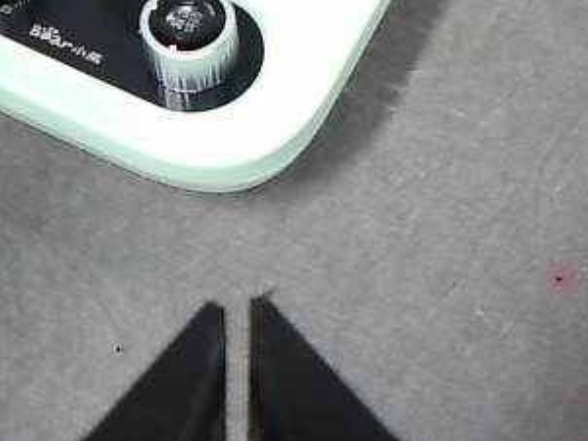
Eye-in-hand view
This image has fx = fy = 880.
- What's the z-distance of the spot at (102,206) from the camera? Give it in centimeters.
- 34.3 centimeters
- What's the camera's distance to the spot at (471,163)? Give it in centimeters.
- 35.6 centimeters
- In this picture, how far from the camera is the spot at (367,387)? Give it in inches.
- 12.5 inches
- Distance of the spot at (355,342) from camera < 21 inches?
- yep
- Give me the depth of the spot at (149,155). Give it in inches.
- 11.6 inches
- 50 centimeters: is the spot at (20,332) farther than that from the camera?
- nope
